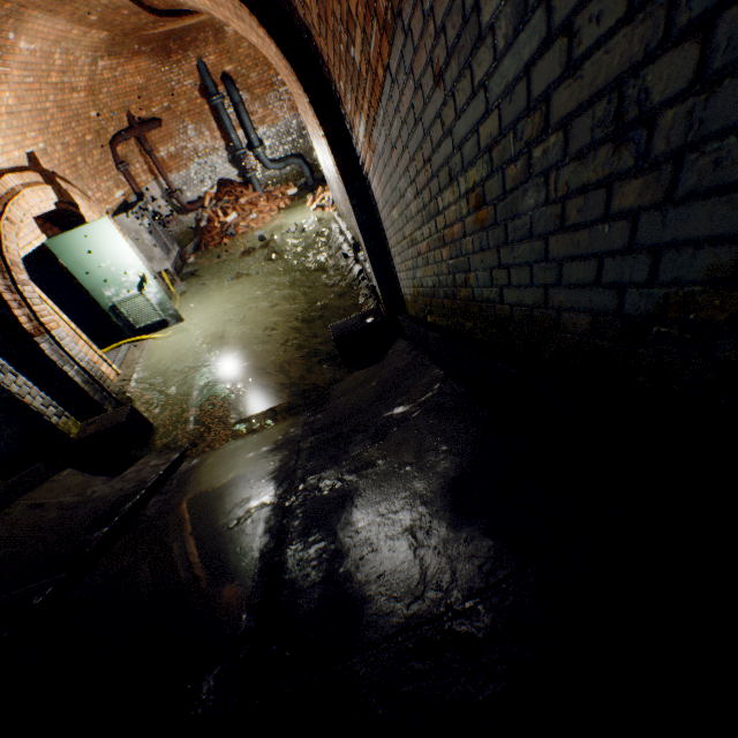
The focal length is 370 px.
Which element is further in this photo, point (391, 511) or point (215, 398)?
point (215, 398)

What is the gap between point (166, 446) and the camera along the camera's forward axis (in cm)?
486

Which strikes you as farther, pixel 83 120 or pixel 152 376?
pixel 83 120

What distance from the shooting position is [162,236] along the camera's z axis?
28.3ft

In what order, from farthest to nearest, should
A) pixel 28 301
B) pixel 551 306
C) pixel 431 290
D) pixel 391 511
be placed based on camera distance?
pixel 28 301 → pixel 431 290 → pixel 391 511 → pixel 551 306

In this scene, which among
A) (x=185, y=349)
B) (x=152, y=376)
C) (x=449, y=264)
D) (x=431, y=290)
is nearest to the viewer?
(x=449, y=264)

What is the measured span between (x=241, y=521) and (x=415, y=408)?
1.42 metres

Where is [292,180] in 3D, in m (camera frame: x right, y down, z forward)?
(-2.56, -6.29, 12.30)

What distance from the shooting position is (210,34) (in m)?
8.89

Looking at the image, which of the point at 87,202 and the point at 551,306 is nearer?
the point at 551,306

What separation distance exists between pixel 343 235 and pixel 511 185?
7355mm

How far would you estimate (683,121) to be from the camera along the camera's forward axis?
631mm

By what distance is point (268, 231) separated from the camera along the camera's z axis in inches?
397

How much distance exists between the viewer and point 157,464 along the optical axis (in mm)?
4262

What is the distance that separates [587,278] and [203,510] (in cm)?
303

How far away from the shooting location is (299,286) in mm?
7727

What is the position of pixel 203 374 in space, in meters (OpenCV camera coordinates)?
(-2.82, 0.09, 6.28)

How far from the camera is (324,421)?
3473 millimetres

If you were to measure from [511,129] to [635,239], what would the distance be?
1.74 ft

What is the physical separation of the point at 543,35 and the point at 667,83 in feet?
1.19

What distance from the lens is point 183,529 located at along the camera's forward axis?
2.74 m

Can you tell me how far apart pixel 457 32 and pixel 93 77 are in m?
9.49

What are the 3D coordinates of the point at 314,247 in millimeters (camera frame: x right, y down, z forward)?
(-1266, -2813, 8531)
